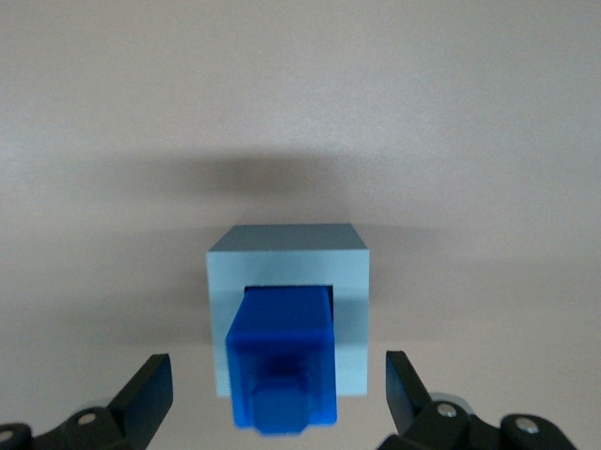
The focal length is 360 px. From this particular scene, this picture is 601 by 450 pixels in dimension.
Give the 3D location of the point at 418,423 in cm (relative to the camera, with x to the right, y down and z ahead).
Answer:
(2.9, 5.0, 9.1)

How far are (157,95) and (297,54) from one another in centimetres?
10.5

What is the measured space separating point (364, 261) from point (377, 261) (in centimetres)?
8.6

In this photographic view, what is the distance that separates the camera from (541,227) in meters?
0.278

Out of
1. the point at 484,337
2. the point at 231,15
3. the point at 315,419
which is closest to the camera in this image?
the point at 315,419

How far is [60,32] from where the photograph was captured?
0.252 metres

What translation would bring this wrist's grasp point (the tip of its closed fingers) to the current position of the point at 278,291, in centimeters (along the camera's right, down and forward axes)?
(-0.5, -1.7, 4.4)

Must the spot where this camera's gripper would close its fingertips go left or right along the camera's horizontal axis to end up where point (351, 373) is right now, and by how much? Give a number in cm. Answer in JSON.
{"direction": "right", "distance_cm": 3.7}

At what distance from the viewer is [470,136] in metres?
0.266

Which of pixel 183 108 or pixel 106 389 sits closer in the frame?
pixel 183 108

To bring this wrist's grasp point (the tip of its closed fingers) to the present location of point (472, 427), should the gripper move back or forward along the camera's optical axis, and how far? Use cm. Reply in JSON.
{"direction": "back", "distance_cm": 6.3}

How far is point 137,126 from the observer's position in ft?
0.866

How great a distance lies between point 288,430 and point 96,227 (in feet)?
0.716

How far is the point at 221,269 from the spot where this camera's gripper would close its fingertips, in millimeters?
67

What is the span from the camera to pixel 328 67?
257 millimetres

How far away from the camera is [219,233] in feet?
0.913

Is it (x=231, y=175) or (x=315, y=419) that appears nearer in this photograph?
(x=315, y=419)

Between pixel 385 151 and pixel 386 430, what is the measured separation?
0.772ft

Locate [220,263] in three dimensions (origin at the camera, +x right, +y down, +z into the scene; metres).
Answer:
(-0.047, 0.021, 0.202)

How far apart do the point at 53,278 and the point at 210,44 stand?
0.218 m

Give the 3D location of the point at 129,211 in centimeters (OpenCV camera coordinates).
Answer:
(-13.4, -1.1, 27.5)

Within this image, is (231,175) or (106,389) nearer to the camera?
(231,175)

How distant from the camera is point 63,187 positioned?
272 mm

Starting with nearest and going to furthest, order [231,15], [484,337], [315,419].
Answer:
[315,419]
[231,15]
[484,337]

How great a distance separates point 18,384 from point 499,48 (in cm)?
46.1

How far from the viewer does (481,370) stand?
0.981 feet

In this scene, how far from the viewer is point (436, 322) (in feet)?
0.956
